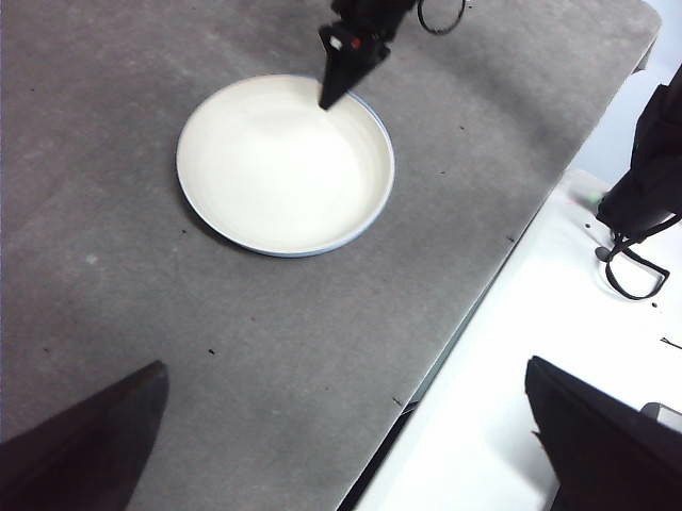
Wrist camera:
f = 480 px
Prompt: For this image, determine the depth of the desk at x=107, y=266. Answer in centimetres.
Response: 42.2

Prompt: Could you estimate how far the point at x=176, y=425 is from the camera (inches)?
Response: 14.4

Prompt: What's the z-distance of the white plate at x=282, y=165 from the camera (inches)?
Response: 19.9

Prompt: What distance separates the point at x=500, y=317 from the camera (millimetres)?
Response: 461

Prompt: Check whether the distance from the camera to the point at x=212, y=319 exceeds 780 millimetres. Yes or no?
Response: no

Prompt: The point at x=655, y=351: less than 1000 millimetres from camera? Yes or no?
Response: yes

